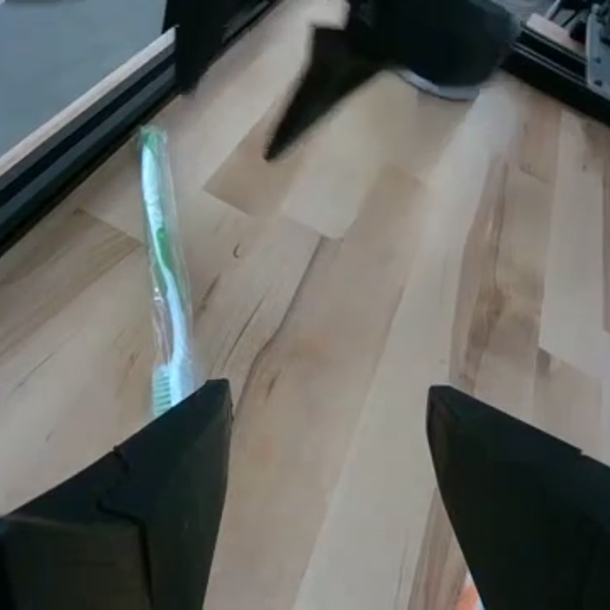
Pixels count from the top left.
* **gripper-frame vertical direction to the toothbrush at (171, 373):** down
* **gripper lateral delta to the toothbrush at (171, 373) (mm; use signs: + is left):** +57
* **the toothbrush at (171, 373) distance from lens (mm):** 235
